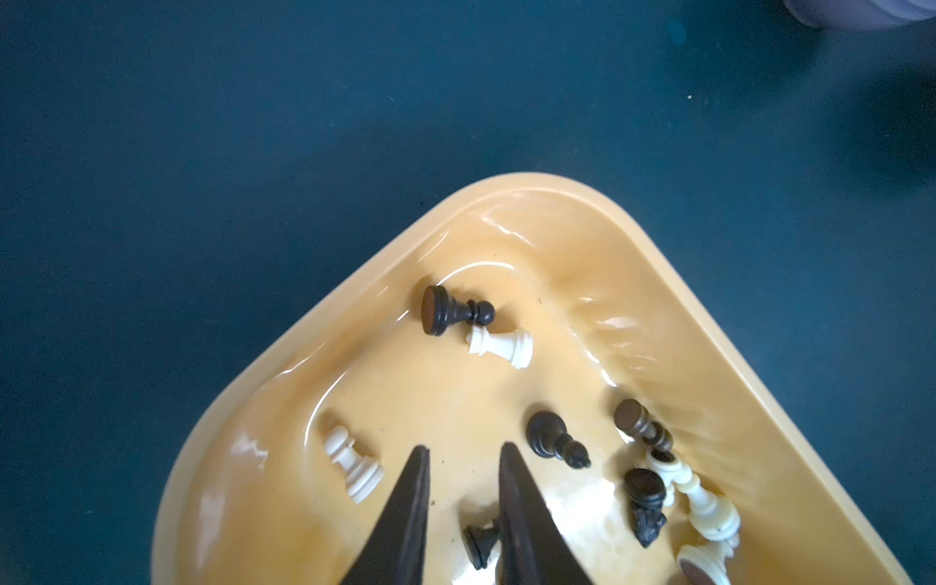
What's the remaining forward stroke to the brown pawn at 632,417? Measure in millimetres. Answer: 51 mm.
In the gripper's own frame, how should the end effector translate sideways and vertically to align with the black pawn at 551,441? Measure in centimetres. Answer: It's 3.9 cm to the right and 3.7 cm down in the gripper's frame.
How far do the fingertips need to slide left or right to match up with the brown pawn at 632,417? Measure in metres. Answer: Just about 0.081 m to the right.
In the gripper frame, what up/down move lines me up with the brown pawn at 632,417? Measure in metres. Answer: For the arm to point straight at the brown pawn at 632,417, its up/down shift in the gripper's own frame is 0.036 m down.
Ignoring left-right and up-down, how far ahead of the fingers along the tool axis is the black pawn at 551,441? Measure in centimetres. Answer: Approx. 3.9 cm.
